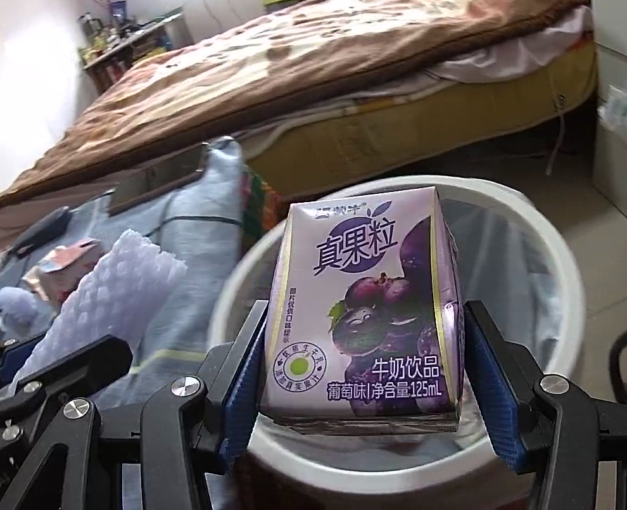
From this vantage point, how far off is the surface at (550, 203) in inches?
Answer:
33.7
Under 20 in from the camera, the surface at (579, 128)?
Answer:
No.
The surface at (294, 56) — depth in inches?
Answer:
37.5
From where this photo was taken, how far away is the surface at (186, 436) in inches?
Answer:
2.7
